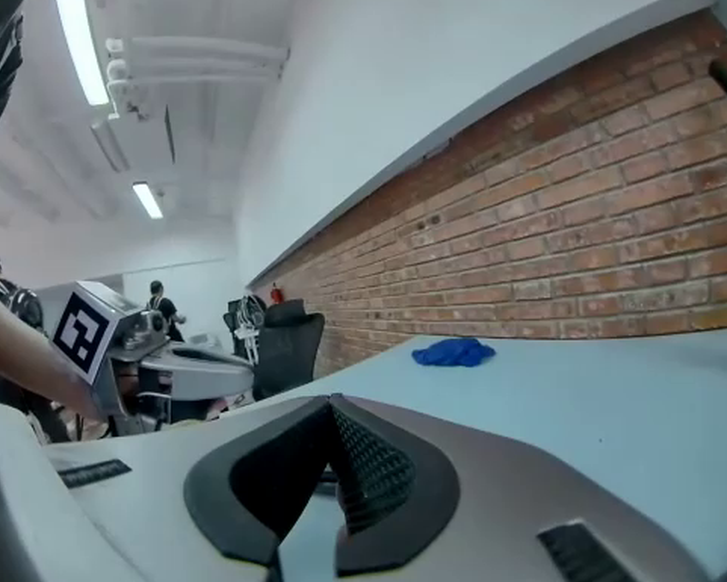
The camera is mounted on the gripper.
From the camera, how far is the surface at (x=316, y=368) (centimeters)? 198.8
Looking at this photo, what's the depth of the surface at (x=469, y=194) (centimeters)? 68.3
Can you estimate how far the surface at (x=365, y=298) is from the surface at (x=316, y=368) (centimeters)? 108.9
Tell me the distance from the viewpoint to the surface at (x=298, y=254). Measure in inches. 72.6
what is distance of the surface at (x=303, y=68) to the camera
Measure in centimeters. 101.7
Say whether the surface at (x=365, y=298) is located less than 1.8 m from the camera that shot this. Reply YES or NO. YES
